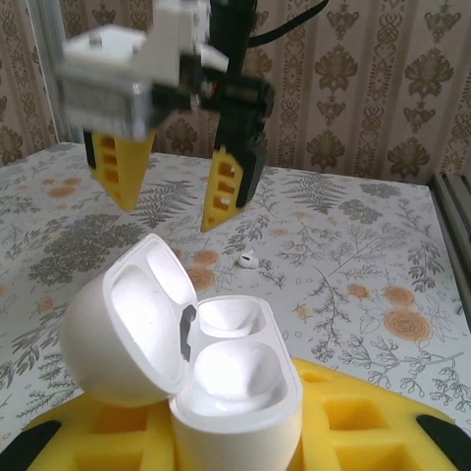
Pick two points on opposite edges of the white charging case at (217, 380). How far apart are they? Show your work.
Actual size ~ 4.0 cm
Edges: (94, 279), (296, 446)
Size in pixels = sqrt((296 - 94)**2 + (446 - 279)**2) = 262 px
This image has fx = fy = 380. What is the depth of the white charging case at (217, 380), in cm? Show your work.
Depth = focal length * actual size / size in pixels = 380 * 4.0 / 262 = 5.8 cm
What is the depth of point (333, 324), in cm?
33.5
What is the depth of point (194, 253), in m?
0.432
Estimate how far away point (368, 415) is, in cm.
6.7
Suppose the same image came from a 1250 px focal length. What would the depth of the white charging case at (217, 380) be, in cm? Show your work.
Depth = focal length * actual size / size in pixels = 1250 * 4.0 / 262 = 19.1 cm
